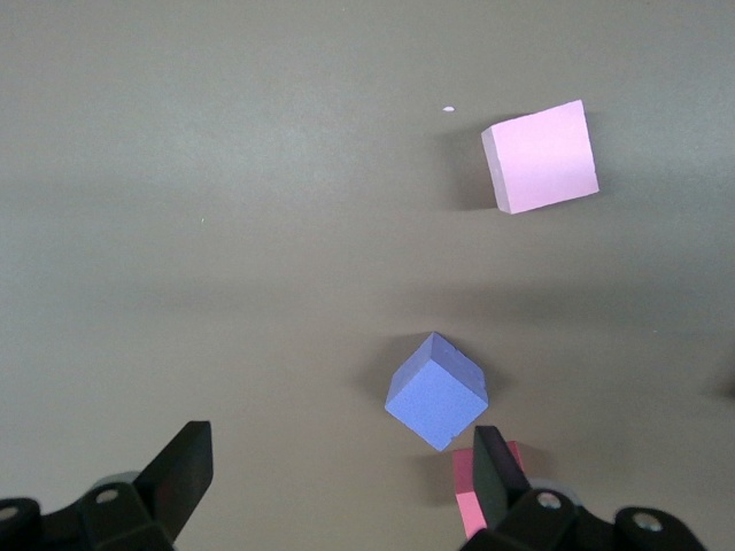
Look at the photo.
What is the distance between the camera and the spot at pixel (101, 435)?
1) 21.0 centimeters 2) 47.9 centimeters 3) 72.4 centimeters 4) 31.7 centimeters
2) 47.9 centimeters

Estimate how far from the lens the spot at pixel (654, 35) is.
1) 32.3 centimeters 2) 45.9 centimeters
1) 32.3 centimeters

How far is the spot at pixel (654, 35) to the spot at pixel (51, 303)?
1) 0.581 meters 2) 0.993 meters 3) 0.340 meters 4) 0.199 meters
1) 0.581 meters

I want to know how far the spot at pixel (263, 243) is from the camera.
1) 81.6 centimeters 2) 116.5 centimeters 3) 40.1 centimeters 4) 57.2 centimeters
3) 40.1 centimeters

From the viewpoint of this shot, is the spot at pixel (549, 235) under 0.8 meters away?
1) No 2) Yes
2) Yes

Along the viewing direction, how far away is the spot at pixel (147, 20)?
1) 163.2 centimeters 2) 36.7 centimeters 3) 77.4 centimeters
2) 36.7 centimeters

